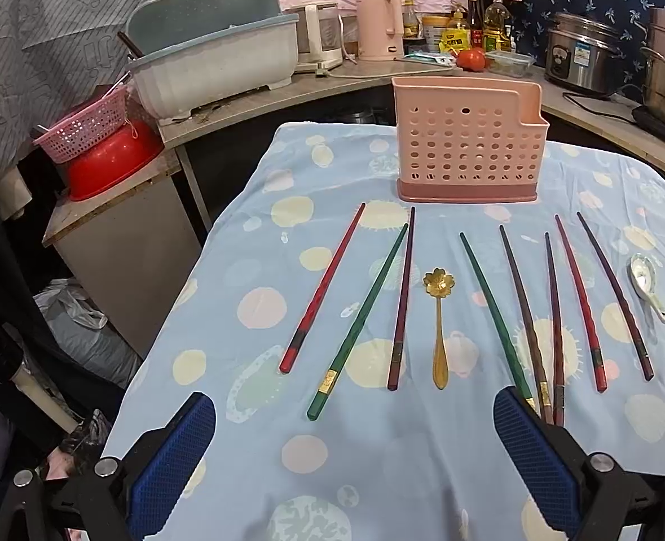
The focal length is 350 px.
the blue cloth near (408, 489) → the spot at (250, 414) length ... 12.3 centimeters
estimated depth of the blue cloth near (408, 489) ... 18.1 centimeters
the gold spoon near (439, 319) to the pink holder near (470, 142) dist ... 21.5 centimeters
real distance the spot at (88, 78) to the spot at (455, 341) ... 106.6 centimeters
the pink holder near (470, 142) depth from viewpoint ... 35.7 centimeters
